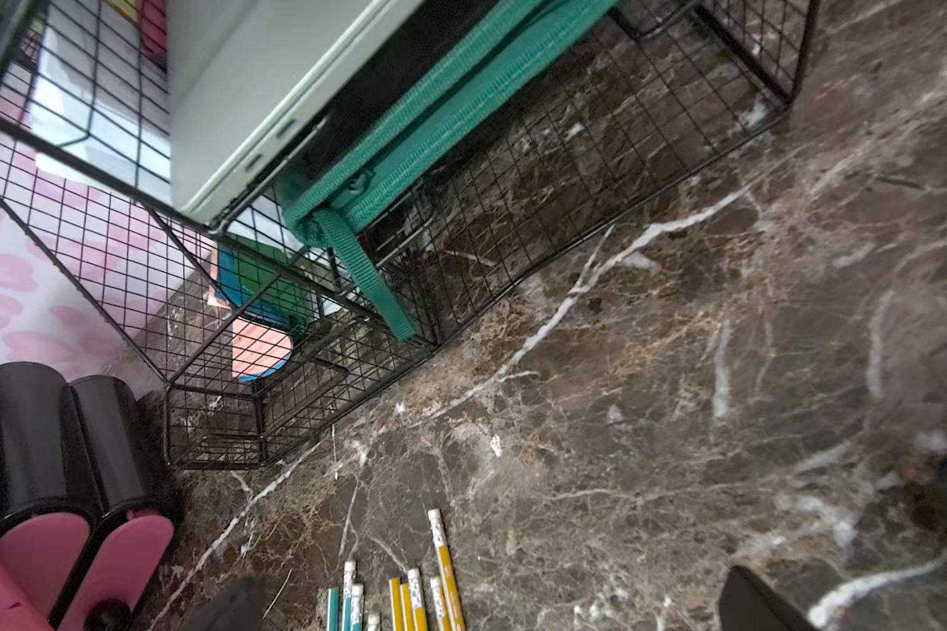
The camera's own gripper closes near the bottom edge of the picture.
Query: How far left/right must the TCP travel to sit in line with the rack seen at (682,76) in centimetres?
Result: 11.1 centimetres right
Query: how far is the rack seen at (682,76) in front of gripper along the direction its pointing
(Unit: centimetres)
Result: 21.3 centimetres
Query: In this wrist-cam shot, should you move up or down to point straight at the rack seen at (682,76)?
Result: up
